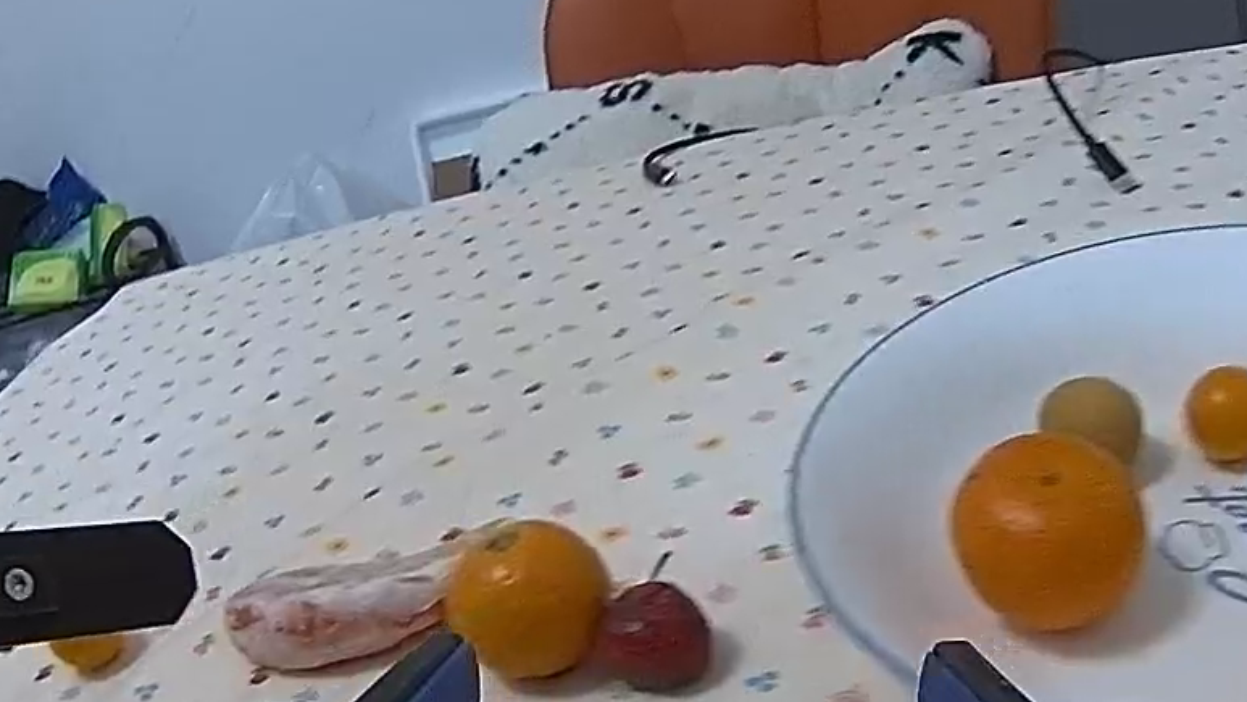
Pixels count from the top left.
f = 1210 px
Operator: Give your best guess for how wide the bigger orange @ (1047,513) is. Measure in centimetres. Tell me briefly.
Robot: A grasp on the bigger orange @ (1047,513) requires a jaw opening of about 4.1 cm.
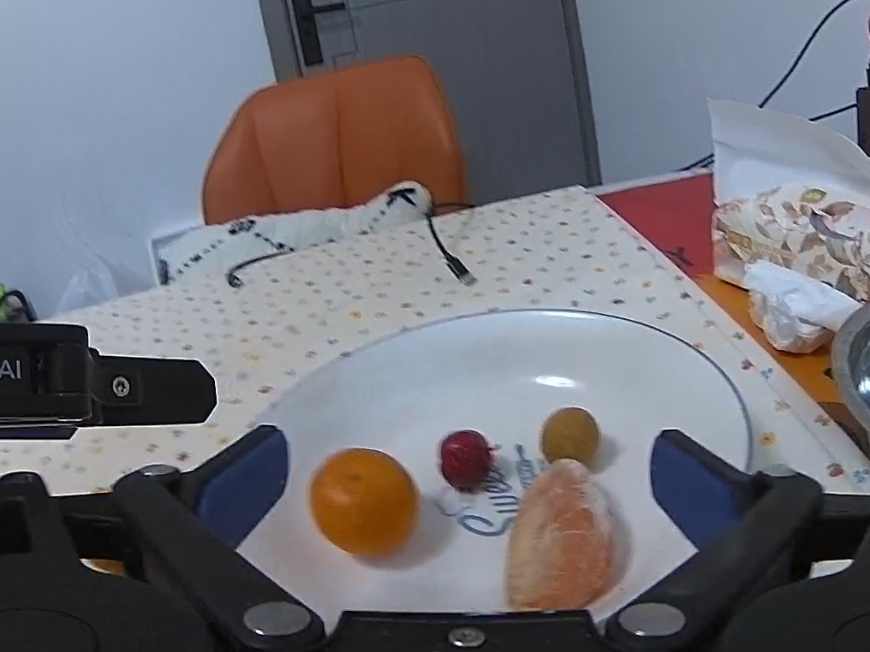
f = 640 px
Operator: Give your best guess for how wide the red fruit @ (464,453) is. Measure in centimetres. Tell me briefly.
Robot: A grasp on the red fruit @ (464,453) requires a jaw opening of about 2.2 cm.
